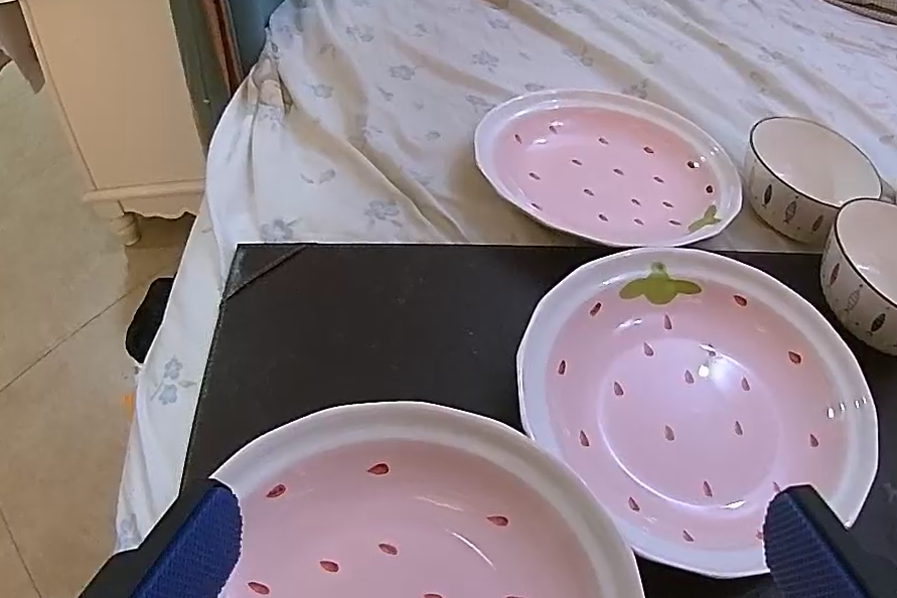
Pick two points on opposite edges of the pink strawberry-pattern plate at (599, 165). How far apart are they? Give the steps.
Physical size ≈ 20.0 cm
Edges: (477, 131), (741, 203)
Size in pixels = √((741 − 477)² + (203 − 131)²) = 274 px
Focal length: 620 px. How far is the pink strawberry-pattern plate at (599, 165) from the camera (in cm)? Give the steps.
Distance = focal length × physical size ÷ size in pixels = 620 × 20.0 ÷ 274 = 45.3 cm
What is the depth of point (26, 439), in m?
0.748
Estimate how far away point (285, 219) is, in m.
0.397
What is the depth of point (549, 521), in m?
0.250
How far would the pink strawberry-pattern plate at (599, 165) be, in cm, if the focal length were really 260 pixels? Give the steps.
Distance = focal length × physical size ÷ size in pixels = 260 × 20.0 ÷ 274 = 19.0 cm
